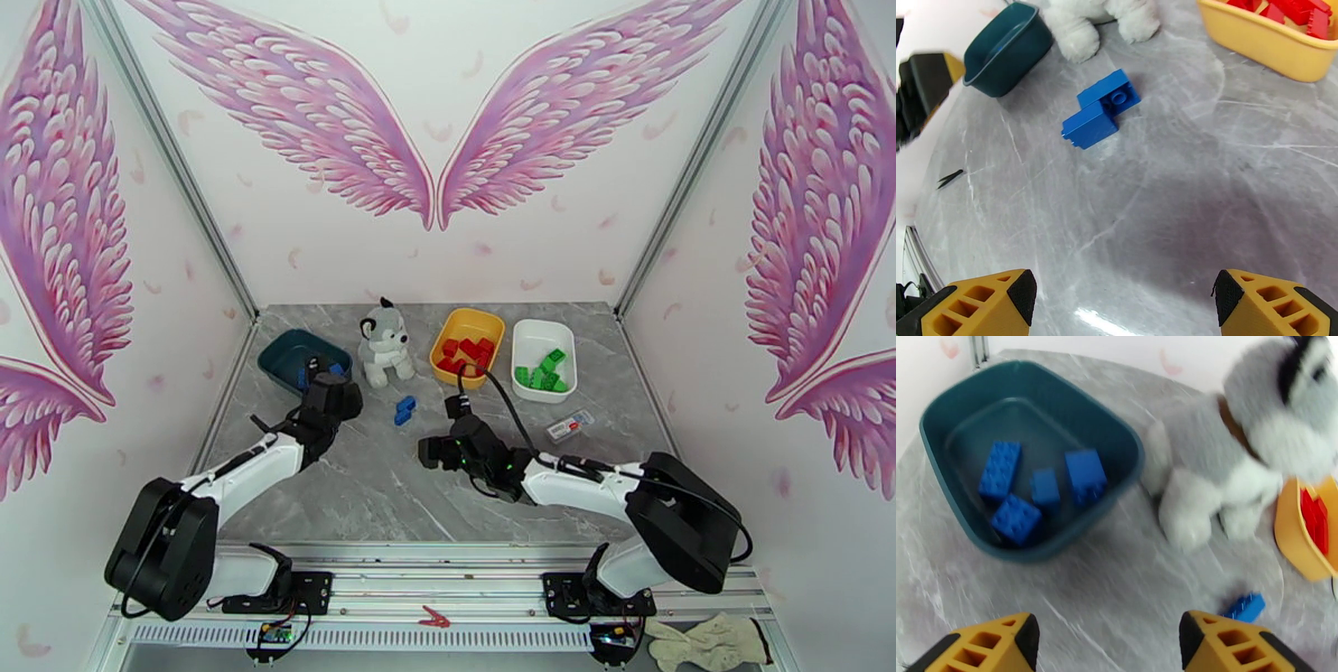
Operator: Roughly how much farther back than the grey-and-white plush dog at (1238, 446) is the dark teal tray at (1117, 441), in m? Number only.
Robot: 0.07
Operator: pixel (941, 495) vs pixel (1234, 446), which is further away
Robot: pixel (941, 495)
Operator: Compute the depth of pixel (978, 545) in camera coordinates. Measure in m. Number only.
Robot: 0.13
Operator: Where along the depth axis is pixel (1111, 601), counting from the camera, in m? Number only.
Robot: 0.19
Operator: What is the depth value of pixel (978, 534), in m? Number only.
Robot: 0.15
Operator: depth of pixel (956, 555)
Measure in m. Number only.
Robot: 0.18
